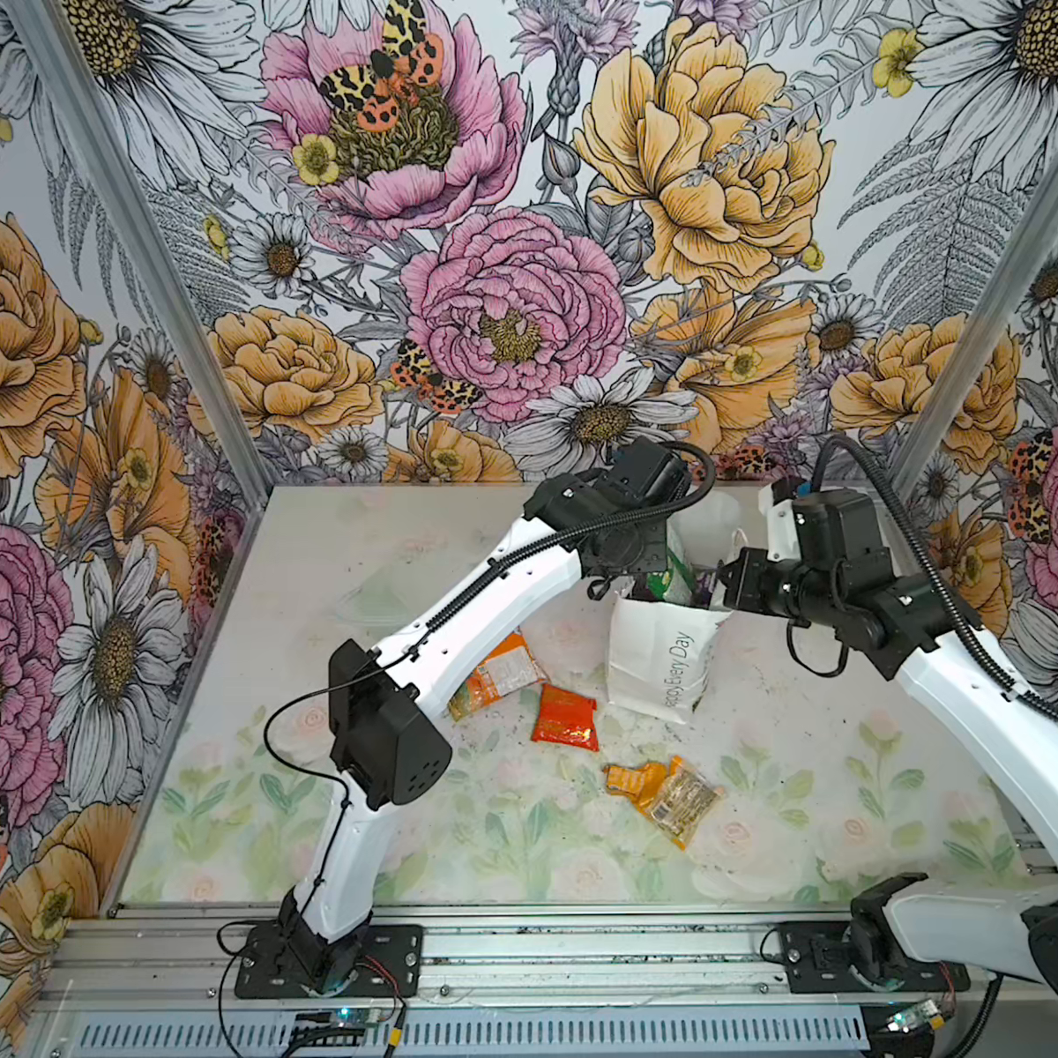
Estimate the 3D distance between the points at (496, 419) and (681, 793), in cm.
66.5
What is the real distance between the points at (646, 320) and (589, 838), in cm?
74.0
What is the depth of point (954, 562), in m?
1.12
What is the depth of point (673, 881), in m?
0.81
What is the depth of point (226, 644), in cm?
102.2
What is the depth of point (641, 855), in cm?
83.3
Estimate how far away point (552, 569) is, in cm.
54.9
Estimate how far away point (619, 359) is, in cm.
106.2
